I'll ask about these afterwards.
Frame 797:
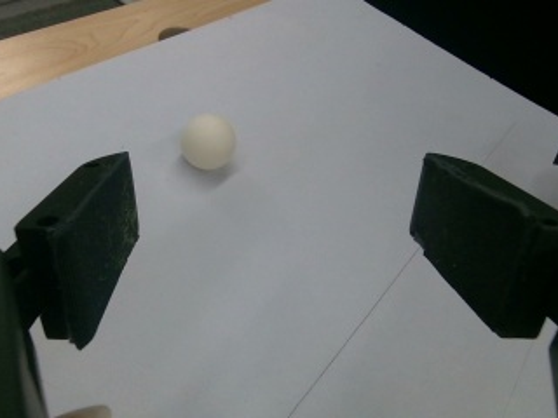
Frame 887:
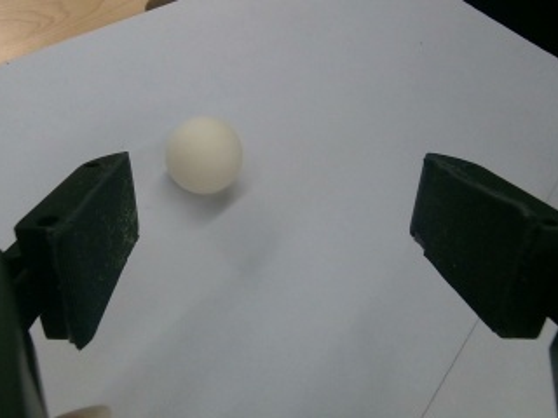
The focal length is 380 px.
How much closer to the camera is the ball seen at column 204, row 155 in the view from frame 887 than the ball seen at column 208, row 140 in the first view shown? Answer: 7.7 cm
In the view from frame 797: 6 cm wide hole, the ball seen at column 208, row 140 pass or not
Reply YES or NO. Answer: YES
